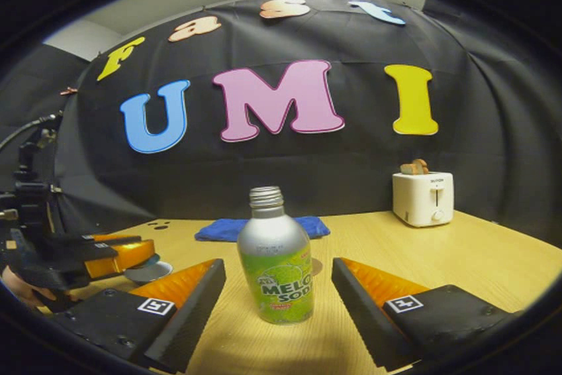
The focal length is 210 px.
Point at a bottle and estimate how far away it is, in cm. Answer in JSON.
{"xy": [275, 266], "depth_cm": 16.6}
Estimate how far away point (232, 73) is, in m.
0.57
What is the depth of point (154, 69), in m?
0.53
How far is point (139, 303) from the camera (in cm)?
6.7
